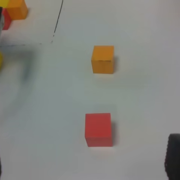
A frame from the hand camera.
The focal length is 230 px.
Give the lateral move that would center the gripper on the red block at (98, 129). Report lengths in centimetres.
The sideways correction needed to align the end effector with the red block at (98, 129) is 3.8 centimetres to the right.
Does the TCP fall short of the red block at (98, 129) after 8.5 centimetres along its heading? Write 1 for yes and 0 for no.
1
